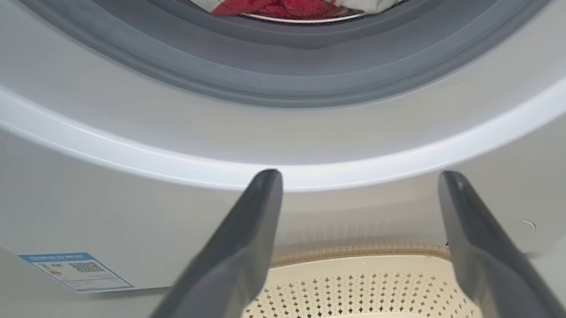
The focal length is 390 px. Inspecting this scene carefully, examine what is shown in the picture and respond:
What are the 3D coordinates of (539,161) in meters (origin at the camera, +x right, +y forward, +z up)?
(0.205, 0.280, -0.003)

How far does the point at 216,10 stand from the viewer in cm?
27.2

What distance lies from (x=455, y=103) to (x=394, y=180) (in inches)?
3.11

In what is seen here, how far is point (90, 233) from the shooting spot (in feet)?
1.202

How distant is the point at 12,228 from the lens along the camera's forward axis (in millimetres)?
362

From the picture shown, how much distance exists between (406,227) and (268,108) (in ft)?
0.626

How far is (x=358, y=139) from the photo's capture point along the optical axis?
287 millimetres

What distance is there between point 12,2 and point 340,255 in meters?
0.288

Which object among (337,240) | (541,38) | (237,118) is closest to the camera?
(541,38)

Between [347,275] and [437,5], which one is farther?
[347,275]

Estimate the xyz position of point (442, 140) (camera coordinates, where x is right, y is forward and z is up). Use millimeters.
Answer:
(121, 282, 13)

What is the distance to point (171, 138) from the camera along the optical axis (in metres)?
0.293

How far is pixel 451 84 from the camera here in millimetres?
242

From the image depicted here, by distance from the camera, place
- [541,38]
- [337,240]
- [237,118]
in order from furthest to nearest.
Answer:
[337,240]
[237,118]
[541,38]

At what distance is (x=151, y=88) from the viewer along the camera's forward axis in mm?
260

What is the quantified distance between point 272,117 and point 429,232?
21.1 cm

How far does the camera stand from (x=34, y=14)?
0.222 m

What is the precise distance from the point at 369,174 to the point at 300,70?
104 millimetres

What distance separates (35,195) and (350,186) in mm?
228

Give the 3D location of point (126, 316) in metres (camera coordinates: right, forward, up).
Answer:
(-0.177, 0.497, -0.183)

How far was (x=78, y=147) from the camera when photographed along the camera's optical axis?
28.1 centimetres

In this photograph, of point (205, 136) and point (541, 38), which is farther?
point (205, 136)

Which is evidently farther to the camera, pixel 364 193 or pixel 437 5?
pixel 364 193
